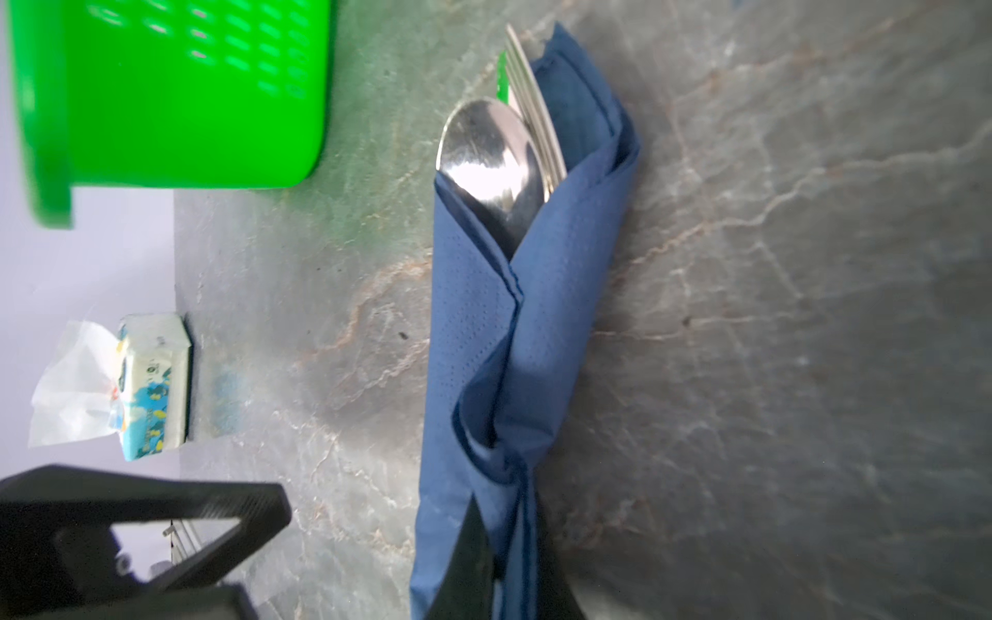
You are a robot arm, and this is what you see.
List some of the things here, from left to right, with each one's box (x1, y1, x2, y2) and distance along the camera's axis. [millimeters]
- green plastic basket: [9, 0, 334, 228], 129 mm
- tissue pack: [111, 314, 191, 461], 396 mm
- metal spoon: [436, 98, 548, 257], 96 mm

